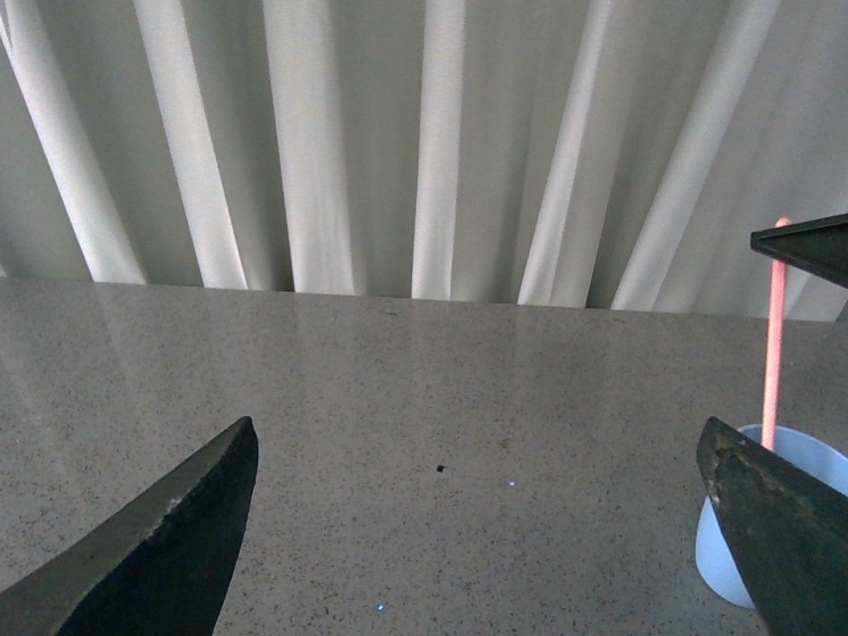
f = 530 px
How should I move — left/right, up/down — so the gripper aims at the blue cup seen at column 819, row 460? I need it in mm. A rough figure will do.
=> Right 239 mm / down 167 mm
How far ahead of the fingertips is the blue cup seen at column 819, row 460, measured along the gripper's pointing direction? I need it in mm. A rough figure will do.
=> 164 mm
